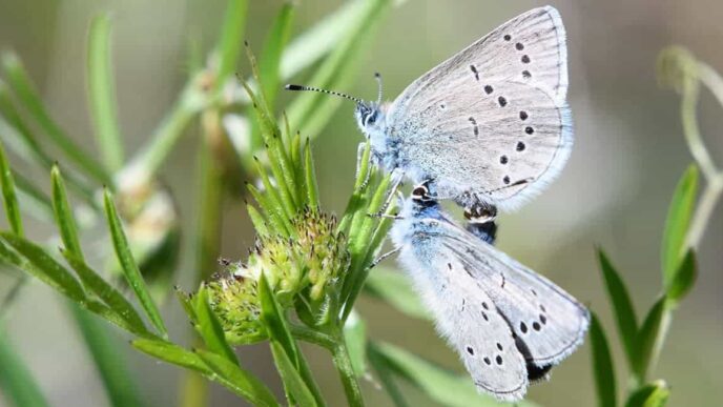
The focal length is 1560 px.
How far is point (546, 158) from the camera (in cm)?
12.2
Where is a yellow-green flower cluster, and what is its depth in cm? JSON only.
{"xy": [283, 273], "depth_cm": 10.3}
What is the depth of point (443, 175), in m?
0.13
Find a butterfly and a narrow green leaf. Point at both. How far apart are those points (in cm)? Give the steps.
Butterfly: at (481, 118), depth ~ 12.7 cm
Narrow green leaf: at (103, 93), depth ~ 14.0 cm
Gap in the image plane ~ 3.3 cm
Depth gap = 14.0 - 12.7 = 1.3 cm
Total distance = sqrt(gap in the image plane**2 + depth gap**2) = sqrt(3.3**2 + 1.3**2) = 3.5 cm
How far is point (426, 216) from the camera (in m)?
0.12
